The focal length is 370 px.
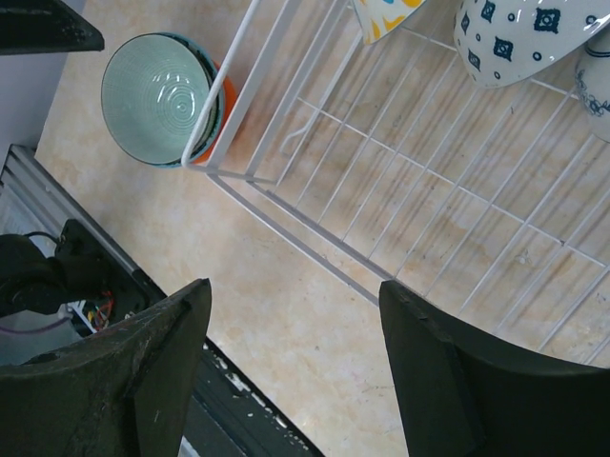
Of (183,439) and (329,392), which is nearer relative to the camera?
(329,392)

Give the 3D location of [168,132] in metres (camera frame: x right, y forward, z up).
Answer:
(-0.139, 0.379, 0.101)

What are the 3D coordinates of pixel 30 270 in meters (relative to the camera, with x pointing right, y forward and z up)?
(-0.300, 0.404, -0.043)

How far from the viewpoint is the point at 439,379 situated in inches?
3.35

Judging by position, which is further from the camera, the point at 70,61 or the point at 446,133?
the point at 70,61

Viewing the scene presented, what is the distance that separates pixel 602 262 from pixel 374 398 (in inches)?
8.60

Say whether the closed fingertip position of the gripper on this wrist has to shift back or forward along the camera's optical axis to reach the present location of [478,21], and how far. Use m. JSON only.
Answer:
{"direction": "forward", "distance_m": 0.049}

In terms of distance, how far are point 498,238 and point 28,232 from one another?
686mm

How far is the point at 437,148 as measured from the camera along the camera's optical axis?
319 millimetres

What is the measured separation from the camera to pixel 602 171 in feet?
0.88

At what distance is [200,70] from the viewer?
12.72 inches

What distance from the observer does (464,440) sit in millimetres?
73

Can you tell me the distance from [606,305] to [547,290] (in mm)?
37

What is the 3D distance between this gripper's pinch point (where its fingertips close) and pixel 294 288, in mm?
241

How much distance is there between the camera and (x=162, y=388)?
9.5cm

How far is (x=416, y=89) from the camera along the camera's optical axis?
0.33m

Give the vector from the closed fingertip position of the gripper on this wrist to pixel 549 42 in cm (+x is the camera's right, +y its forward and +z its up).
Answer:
(12.2, 3.0, 11.2)

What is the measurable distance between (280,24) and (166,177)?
269mm

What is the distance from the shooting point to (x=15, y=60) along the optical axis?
0.56 m

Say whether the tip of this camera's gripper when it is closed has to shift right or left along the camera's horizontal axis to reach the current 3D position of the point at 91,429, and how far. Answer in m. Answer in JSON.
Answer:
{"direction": "left", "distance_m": 0.033}

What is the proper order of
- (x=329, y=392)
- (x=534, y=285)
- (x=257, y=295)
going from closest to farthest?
1. (x=534, y=285)
2. (x=329, y=392)
3. (x=257, y=295)

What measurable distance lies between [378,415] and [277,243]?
194mm

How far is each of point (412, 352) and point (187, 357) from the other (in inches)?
2.67

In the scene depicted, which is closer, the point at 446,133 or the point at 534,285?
the point at 534,285

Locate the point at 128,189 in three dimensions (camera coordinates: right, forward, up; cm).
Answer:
(-23.8, 50.0, 5.6)

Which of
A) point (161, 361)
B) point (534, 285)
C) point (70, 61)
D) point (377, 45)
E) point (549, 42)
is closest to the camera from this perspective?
point (161, 361)

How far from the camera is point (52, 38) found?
0.25 m
